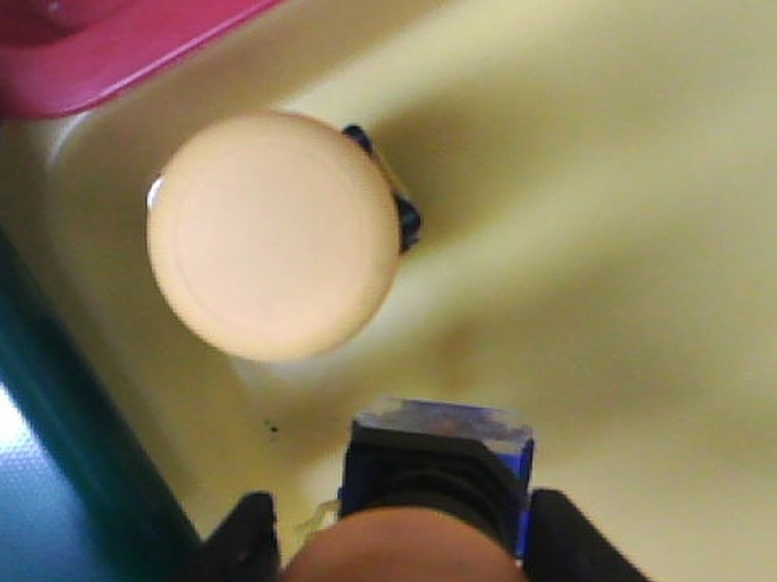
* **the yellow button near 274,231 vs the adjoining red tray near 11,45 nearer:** yellow button
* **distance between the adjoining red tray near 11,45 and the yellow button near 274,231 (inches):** 3
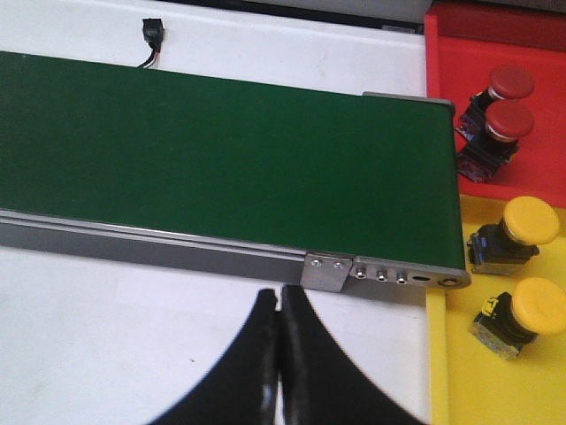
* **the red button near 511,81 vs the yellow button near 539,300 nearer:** yellow button
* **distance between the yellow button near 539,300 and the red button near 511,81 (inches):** 8
